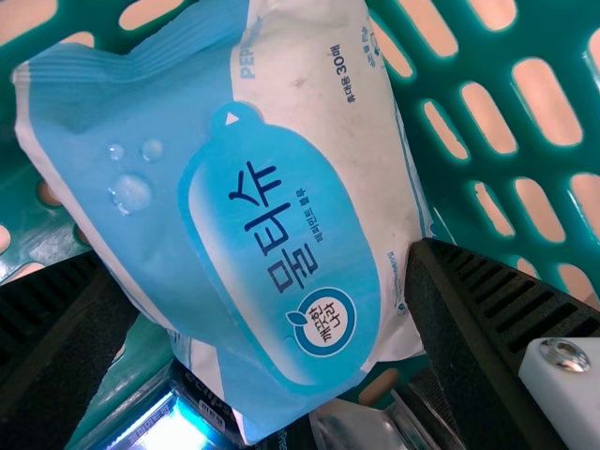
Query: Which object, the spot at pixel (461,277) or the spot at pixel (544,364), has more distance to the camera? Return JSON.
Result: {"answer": "spot at pixel (461,277)"}
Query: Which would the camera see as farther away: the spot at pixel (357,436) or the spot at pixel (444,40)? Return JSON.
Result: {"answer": "spot at pixel (357,436)"}
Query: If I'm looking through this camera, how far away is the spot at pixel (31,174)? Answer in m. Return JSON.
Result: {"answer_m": 0.120}
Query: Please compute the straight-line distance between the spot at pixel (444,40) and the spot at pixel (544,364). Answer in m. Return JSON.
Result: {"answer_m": 0.082}
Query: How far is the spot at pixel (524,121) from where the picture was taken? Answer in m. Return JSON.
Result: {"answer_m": 0.098}
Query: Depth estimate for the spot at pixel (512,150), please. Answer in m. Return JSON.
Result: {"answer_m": 0.107}
